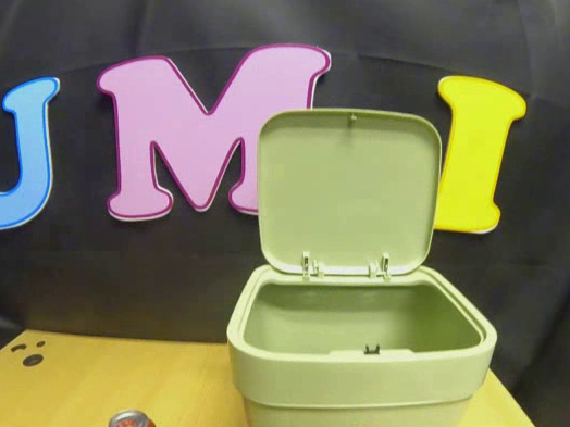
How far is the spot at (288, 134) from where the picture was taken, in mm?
Approximately 349mm.
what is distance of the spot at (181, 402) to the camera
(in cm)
Approximately 47.6cm.
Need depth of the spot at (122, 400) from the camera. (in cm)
Approximately 47.3cm.
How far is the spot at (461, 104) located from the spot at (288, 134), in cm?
Approximately 30.7cm.
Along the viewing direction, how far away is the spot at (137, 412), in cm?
Approximately 32.3cm.
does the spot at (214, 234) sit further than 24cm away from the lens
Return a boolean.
True
